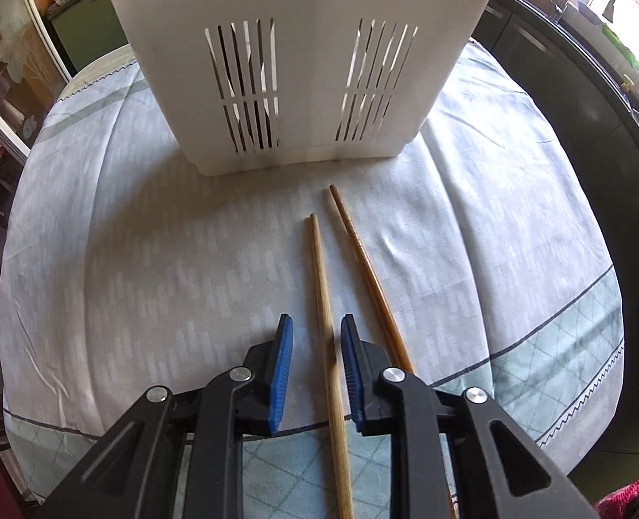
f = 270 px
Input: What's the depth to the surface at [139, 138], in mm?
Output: 156 millimeters
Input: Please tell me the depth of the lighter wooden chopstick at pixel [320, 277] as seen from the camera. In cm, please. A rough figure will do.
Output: 13 centimeters
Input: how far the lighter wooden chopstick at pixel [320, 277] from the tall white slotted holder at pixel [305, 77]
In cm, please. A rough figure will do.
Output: 9 centimeters
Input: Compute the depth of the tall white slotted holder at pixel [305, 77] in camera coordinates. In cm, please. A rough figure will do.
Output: 9 centimeters
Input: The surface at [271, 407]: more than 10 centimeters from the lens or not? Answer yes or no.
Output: no
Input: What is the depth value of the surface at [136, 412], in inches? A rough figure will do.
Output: 2 inches
